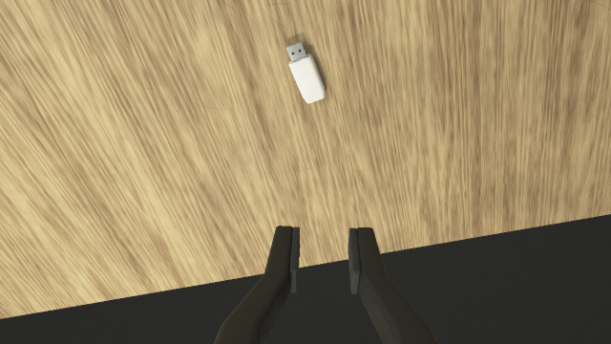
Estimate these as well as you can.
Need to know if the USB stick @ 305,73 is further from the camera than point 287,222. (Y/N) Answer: N.
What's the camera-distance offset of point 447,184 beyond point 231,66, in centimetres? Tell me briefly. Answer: It's 6.1 cm farther away.
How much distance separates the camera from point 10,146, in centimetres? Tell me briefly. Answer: Close to 36.5 cm.
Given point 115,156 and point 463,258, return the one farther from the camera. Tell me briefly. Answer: Point 463,258 is farther.
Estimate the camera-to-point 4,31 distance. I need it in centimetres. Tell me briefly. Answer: I'd say 31.1 cm.
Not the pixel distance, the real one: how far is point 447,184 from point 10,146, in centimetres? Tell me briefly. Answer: About 38.3 cm apart.
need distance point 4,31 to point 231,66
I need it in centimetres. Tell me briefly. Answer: Estimated: 16.5 cm.
